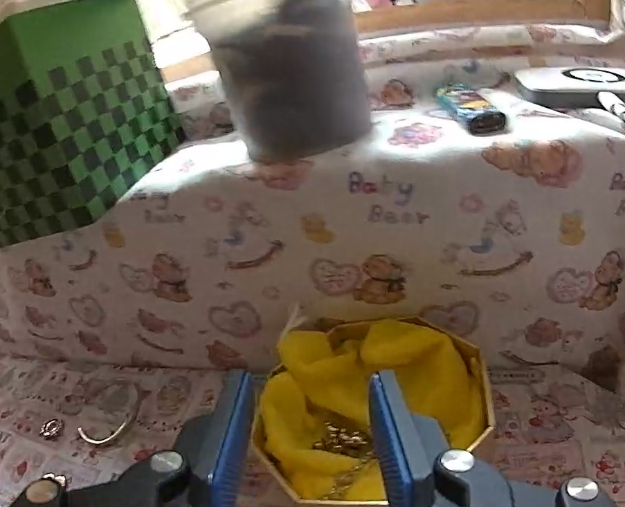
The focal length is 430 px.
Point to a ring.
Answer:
(50,429)

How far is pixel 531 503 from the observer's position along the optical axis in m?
0.064

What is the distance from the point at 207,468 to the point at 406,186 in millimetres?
151

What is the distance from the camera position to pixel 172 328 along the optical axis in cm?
28.6

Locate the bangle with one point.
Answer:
(115, 422)

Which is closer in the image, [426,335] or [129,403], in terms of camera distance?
[426,335]

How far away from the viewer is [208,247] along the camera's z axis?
0.785ft

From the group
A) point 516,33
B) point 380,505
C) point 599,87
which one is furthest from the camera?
point 516,33

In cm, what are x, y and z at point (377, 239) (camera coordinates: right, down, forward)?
(3.2, -0.7, 20.9)

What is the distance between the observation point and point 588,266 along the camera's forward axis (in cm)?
19.1

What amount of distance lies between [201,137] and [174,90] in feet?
0.148

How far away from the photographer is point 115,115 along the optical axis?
0.239 meters

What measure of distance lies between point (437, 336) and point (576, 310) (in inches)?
3.39

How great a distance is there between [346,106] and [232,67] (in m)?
0.062

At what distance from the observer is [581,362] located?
22.9 cm

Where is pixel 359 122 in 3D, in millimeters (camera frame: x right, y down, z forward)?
(25, -71, 219)

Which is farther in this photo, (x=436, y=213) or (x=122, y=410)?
(x=122, y=410)

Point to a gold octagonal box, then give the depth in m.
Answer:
(483, 394), 0.184 m

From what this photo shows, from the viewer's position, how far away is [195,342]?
0.288 m

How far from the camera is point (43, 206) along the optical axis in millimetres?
218

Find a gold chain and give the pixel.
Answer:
(343, 439)
